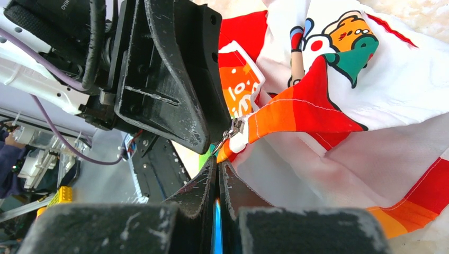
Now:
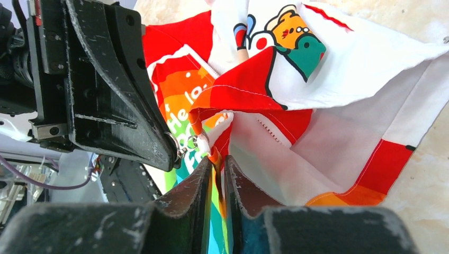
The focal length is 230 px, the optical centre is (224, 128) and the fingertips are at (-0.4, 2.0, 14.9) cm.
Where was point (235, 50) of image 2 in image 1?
[289, 51]
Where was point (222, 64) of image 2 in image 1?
[269, 63]
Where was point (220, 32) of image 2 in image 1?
[274, 32]
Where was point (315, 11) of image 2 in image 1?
[377, 22]
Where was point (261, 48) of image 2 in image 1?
[315, 50]
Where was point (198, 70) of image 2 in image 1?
[243, 67]
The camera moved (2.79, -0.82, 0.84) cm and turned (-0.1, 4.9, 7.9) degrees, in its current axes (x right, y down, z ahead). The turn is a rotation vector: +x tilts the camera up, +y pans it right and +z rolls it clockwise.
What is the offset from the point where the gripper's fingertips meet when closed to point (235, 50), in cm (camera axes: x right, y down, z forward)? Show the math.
Same point in image 1: (289, 51)
Lens distortion: small
Without the rotation = (289, 51) rotated by (0.1, -4.9, -7.9) degrees = (257, 45)
Parallax in x = 257 - 235 = 22 px
Pixels from centre = 257 - 224 = 33 px
Depth = (focal length * move right - pixels from centre * move ahead) / parallax = (230 * 2.79 - 33 * 0.84) / 22 = (641.7 - 27.72) / 22 = 613.98 / 22 = 27.9 cm
Right of the camera: about 1.4 cm
Down from the camera: about -9.6 cm
Offset = (right, down, depth) - fingertips = (1.4, -9.6, 27.9) - (-0.4, 2.0, 14.9) = (1.8, -11.6, 13.0) cm
If I closed now, would that point be between the fingertips? no
